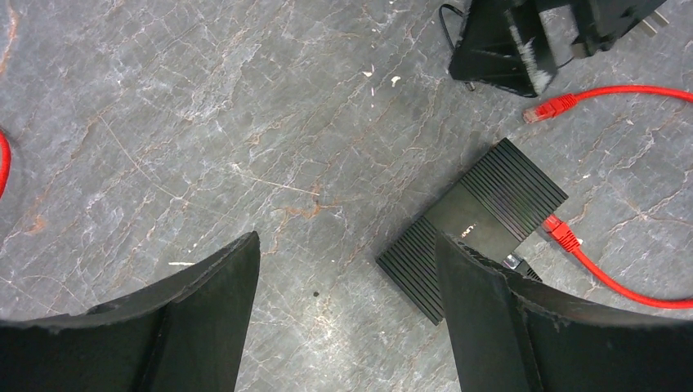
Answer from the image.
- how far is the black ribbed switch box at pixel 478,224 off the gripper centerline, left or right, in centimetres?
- 9.7 centimetres right, more or less.
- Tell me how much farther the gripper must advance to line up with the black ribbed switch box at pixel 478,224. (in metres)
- 0.072 metres.
